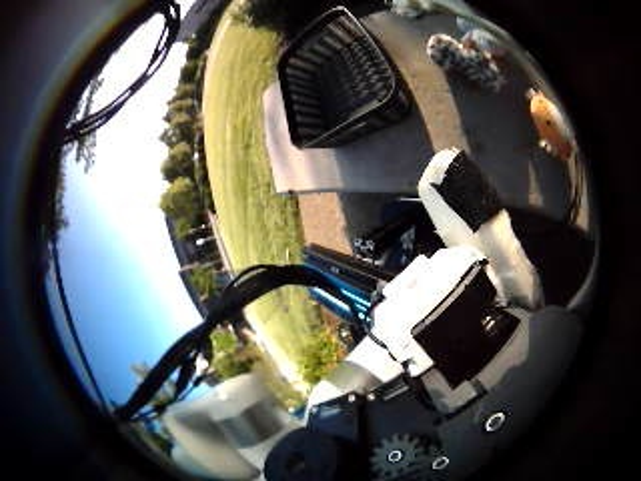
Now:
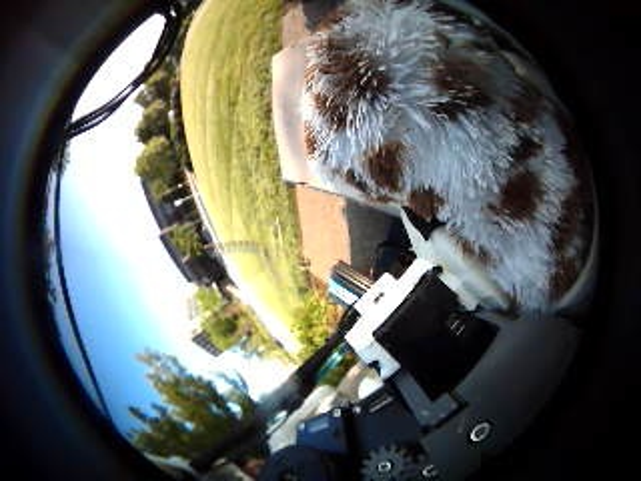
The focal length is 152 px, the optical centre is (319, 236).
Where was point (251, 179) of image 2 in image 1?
[263, 214]
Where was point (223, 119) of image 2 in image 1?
[240, 161]
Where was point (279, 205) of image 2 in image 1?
[288, 237]
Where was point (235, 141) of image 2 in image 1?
[250, 180]
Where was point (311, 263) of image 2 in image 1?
hidden
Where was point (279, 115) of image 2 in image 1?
[270, 136]
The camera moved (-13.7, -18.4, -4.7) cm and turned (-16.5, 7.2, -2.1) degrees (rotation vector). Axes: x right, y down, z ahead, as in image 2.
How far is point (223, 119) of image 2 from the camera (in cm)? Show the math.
In image 1: (240, 161)
Lens distortion: too large to triangulate
Depth ≈ 194.0 cm
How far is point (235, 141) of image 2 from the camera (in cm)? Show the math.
In image 1: (250, 180)
Lens distortion: too large to triangulate
Depth ≈ 198.7 cm
